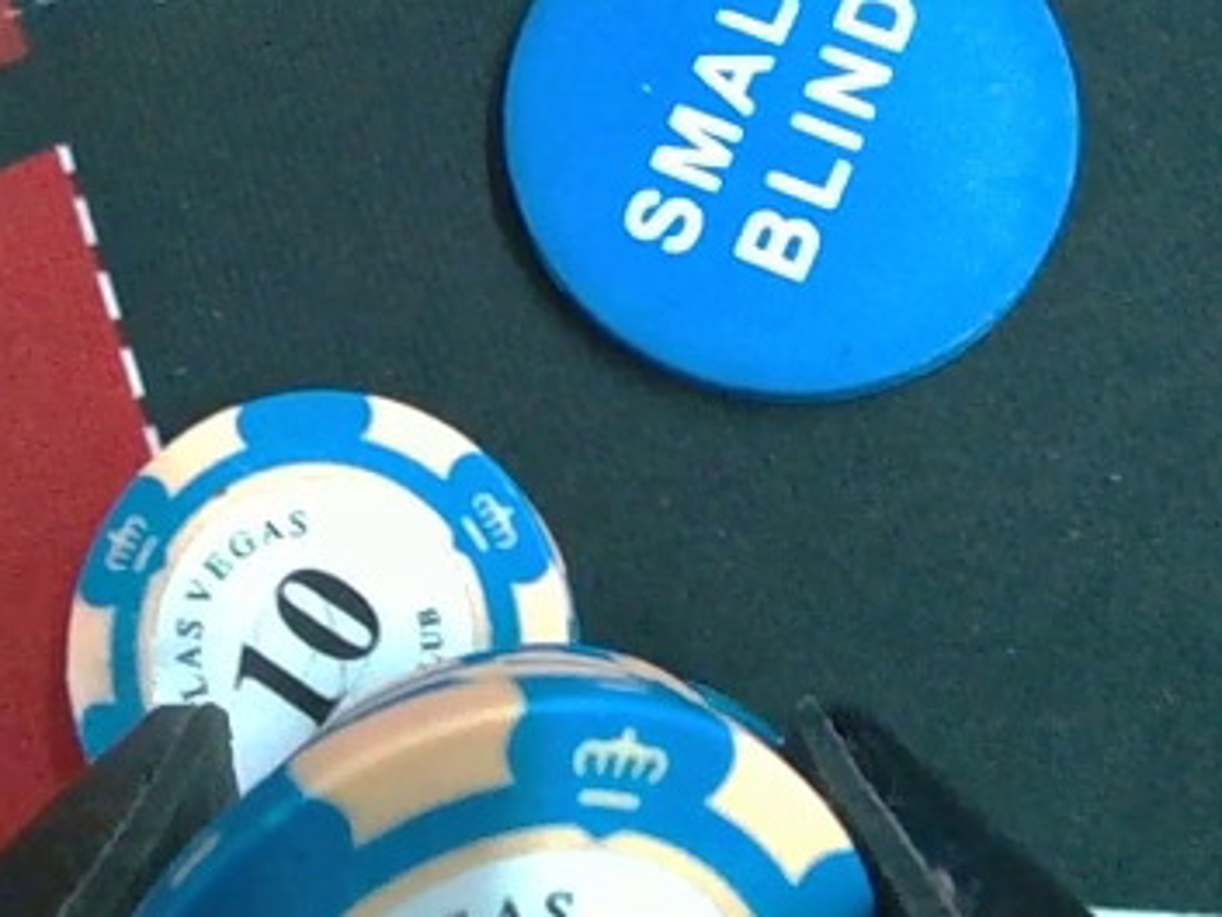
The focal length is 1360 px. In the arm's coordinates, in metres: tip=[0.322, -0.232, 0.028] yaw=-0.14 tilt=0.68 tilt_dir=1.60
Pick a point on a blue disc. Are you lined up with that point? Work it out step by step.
Blue disc: pixel (789, 116)
Going straight down, the gripper lands at: (500, 793)
Gap right in the image ≈ 0.023 m
Gap up in the image ≈ 0.054 m
Image right, in the arm's axes = (cos(yaw), sin(yaw)) = (cos(-0.14), sin(-0.14)) = (0.990, -0.140)
Image up, in the arm's axes = (-sin(yaw), cos(yaw)) = (0.140, 0.990)
Move = gap right × image right + gap up × image up = 0.023 × (0.990, -0.140) + 0.054 × (0.140, 0.990) = (0.030, 0.050) m
New position = tip + move = (0.322, -0.232) + (0.030, 0.050) = (0.352, -0.182) m
Distance to move = √(0.030² + 0.050²) = 0.058 m
Lined up (within 0.02 m)? 0.058 ≥ 0.02, so no
